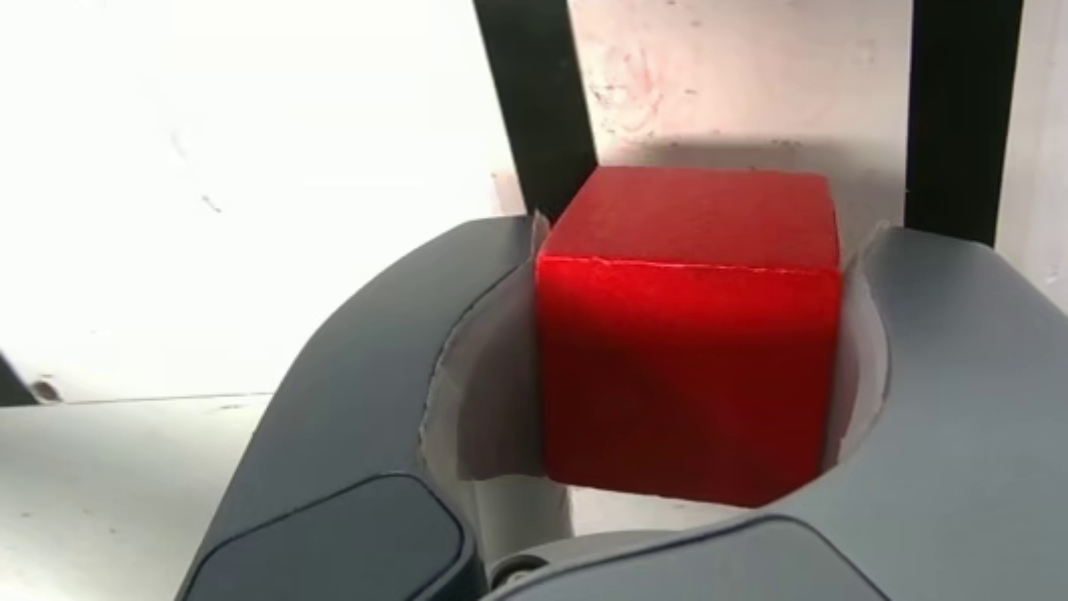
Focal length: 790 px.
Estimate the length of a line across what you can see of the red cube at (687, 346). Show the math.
Real size ≈ 5.5 cm
Edges: (684, 500), (691, 170)
Size in the image = √((691 − 684)² + (500 − 170)²) = 330 px
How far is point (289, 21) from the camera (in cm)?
15.8
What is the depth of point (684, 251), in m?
0.10
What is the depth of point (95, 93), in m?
0.17
